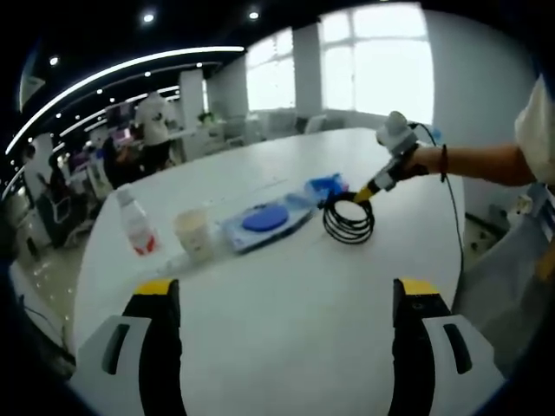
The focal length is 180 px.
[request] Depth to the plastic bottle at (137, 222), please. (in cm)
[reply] Roughly 21.3 cm.
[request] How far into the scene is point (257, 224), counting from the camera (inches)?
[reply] 14.8 in or so.
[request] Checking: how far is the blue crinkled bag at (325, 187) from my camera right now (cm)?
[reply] Maybe 50.2 cm.
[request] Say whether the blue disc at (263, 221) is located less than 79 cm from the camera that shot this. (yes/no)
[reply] Yes
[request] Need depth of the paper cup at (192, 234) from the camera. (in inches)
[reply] It's about 10.6 in away.
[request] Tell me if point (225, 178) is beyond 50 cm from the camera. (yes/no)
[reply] Yes
